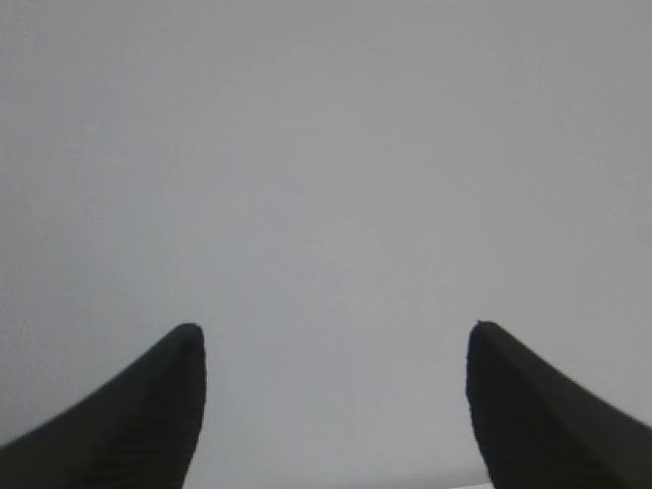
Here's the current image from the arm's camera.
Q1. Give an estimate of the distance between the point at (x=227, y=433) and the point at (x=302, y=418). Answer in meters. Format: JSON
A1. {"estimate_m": 0.088}

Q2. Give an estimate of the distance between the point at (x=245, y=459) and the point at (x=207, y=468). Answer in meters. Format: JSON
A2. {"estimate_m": 0.045}

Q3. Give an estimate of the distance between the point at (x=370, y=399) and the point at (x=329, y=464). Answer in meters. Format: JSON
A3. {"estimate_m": 0.095}

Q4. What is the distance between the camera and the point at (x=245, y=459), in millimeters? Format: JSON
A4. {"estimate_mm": 595}

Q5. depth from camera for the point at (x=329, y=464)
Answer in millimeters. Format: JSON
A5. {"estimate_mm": 599}

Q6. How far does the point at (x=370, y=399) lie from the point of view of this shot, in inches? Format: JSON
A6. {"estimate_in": 23.0}

